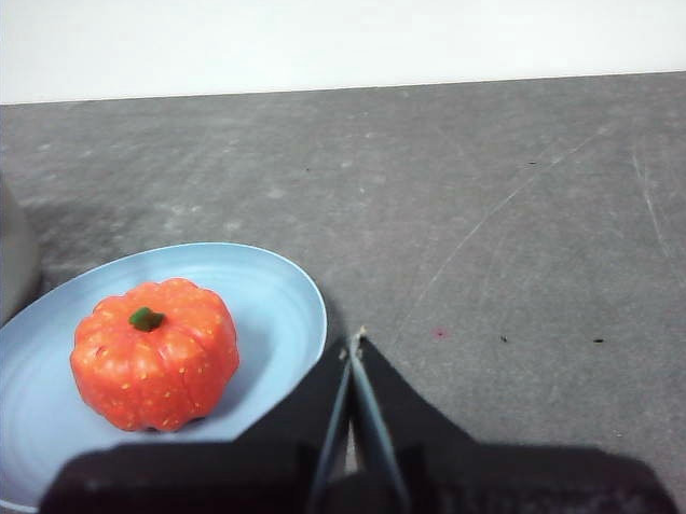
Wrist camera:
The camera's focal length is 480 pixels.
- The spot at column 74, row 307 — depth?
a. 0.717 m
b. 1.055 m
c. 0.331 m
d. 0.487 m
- c. 0.331 m
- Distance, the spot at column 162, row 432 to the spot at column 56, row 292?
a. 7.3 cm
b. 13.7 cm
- b. 13.7 cm
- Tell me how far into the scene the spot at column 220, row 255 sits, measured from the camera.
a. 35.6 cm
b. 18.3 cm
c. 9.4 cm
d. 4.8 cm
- a. 35.6 cm
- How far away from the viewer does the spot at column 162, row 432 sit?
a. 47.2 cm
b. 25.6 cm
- b. 25.6 cm
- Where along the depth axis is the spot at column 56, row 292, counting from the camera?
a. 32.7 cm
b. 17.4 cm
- a. 32.7 cm
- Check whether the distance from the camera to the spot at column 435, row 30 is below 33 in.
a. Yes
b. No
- a. Yes
